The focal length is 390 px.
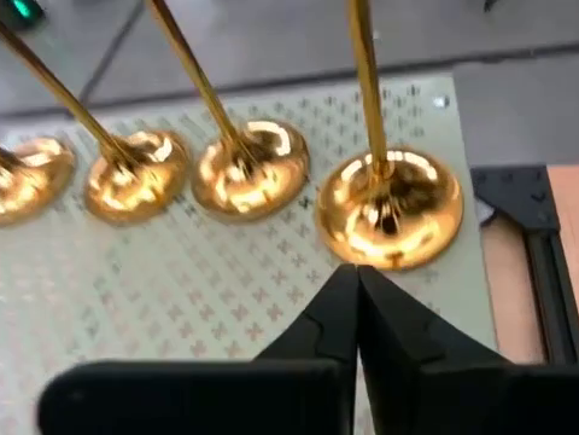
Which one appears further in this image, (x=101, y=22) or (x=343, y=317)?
(x=101, y=22)

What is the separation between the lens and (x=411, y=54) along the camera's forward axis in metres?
1.725

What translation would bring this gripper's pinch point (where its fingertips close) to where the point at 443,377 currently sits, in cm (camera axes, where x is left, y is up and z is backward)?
(-0.1, -0.4, 5.7)

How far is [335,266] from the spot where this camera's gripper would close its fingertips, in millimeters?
65

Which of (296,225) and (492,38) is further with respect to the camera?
(492,38)

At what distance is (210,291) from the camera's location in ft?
0.603

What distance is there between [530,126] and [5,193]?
1.551 m

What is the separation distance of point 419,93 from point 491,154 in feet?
4.265

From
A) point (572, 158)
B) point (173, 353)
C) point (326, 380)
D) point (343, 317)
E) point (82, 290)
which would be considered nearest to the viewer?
point (326, 380)

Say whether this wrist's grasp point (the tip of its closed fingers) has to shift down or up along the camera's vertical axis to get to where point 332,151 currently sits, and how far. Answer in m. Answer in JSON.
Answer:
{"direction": "up", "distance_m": 0.053}

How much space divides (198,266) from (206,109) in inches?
4.49

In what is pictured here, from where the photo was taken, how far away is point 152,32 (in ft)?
8.057

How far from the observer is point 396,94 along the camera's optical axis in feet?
0.720

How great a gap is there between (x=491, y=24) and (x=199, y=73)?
1.977 m

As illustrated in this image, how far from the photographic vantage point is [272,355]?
0.061 m

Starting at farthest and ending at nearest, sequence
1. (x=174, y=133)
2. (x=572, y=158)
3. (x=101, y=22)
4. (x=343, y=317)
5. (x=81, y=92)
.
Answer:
(x=101, y=22) → (x=81, y=92) → (x=572, y=158) → (x=174, y=133) → (x=343, y=317)

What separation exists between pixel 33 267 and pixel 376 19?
207.4 cm

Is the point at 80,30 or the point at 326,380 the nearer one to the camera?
the point at 326,380

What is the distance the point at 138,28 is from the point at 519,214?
2.785 metres

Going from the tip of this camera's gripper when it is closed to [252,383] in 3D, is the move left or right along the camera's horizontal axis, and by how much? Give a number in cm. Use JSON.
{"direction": "left", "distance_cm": 2.3}

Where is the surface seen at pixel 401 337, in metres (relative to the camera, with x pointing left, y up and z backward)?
(-0.019, -0.020, -0.065)

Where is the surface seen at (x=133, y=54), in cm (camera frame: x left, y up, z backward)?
(91.0, 95.2, -236.8)

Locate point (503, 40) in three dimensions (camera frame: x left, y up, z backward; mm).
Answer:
(-933, 771, -1620)

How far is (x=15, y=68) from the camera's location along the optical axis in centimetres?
265.7

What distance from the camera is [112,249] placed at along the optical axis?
0.709 feet

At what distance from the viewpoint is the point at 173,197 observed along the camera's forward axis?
0.728 feet

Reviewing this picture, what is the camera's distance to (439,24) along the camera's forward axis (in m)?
1.788
